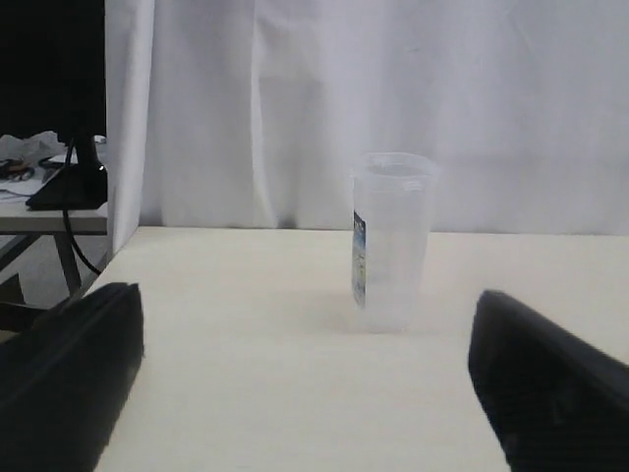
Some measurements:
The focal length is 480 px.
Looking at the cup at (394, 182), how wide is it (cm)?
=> Around 6.8 cm
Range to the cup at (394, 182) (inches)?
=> Around 16.4 in
